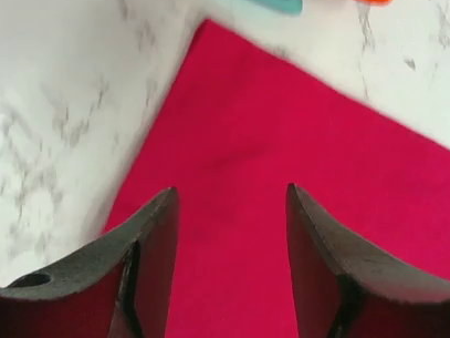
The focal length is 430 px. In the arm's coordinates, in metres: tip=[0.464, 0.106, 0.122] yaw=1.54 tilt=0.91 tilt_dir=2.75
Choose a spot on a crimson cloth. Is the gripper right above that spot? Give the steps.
Crimson cloth: at (247, 125)
Spot straight below the gripper: (155, 169)
Offset right in the image ≈ 0.057 m
Offset up in the image ≈ 0.025 m
Image right, in the arm's axes = (cos(yaw), sin(yaw)) = (cos(1.54), sin(1.54)) = (0.031, 1.000)
Image up, in the arm's axes = (-sin(yaw), cos(yaw)) = (-1.000, 0.031)
Move = offset right * image right + offset up * image up = 0.057 * (0.031, 1.000) + 0.025 * (-1.000, 0.031) = (-0.023, 0.058) m
New position = tip + move = (0.464, 0.106) + (-0.023, 0.058) = (0.441, 0.164) m
Distance to move = sqrt((-0.023)^2 + 0.058^2) = 0.062 m
Lined up (within 0.02 m)? 0.062 >= 0.02, so no
